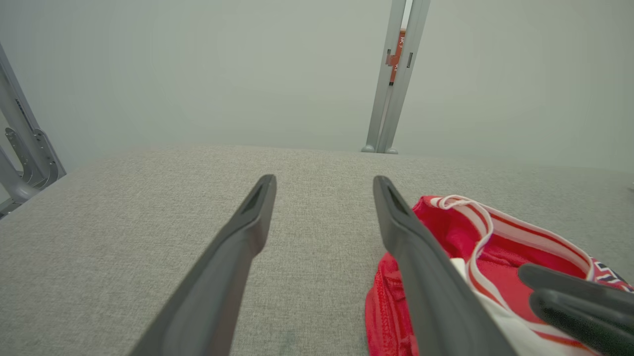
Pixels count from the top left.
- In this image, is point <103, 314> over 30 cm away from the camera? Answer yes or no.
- No
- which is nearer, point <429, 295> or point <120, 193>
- Point <429, 295>
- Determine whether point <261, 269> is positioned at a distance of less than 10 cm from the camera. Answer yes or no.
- No
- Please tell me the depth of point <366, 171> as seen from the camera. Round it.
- 34 cm
